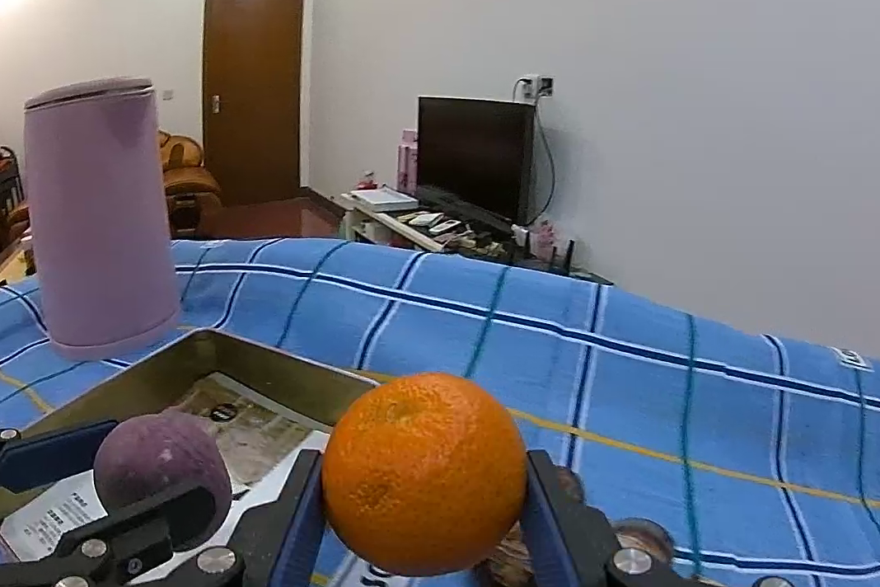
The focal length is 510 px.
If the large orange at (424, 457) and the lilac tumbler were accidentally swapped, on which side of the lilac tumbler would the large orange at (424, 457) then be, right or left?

Left

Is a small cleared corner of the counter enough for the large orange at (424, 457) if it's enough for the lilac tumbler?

Yes

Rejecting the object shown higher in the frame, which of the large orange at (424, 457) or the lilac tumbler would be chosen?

The large orange

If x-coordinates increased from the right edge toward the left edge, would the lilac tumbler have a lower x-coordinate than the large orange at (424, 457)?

No

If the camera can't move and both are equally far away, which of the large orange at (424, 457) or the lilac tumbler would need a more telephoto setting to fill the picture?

The large orange

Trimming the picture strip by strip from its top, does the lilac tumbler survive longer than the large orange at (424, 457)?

No

